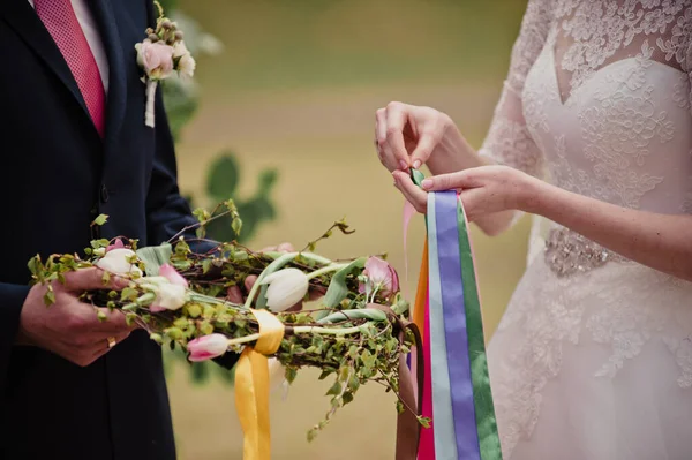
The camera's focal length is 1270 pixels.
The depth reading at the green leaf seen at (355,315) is 1.50 metres.
